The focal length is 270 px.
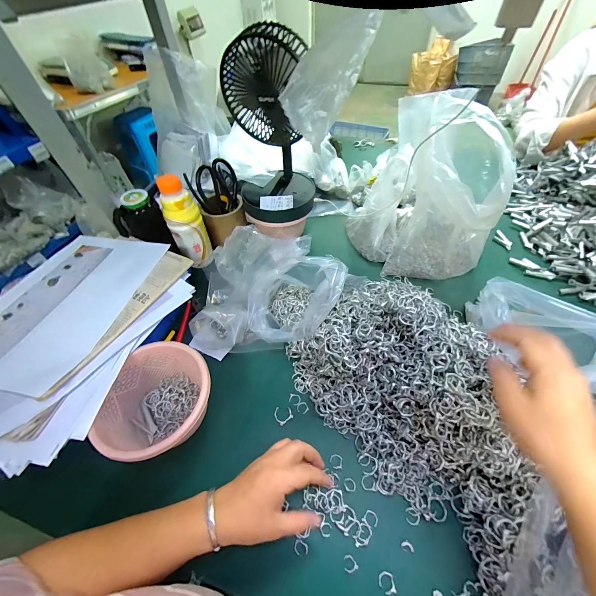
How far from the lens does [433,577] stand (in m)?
0.30

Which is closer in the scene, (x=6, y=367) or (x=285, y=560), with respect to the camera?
(x=285, y=560)

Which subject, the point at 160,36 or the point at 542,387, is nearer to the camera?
the point at 542,387

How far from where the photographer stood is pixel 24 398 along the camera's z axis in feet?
1.15

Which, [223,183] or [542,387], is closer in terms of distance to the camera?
[542,387]

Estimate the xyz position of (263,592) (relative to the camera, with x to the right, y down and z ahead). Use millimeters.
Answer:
(-39, 328, 304)

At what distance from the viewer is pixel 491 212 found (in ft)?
1.51

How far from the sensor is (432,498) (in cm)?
34.6

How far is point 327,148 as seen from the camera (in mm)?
696

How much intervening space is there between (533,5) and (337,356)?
0.48m

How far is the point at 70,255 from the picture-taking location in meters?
0.53

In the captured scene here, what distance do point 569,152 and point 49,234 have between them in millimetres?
2771

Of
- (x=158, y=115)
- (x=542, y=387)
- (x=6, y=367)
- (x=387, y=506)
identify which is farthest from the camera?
(x=158, y=115)

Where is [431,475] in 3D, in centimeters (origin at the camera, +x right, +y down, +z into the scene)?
(17.6, 23.4, 35.9)

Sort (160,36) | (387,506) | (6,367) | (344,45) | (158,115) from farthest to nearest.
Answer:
1. (158,115)
2. (160,36)
3. (6,367)
4. (387,506)
5. (344,45)

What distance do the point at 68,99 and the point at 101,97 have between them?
172 mm

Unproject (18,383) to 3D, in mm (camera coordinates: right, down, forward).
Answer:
(-457, 140, 445)

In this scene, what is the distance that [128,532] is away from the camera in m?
0.28

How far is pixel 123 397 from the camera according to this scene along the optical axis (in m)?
0.41

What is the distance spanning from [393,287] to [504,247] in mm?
374

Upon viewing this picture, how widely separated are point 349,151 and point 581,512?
39.00 inches

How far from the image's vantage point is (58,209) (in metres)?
2.03

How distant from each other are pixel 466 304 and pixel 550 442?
367 mm
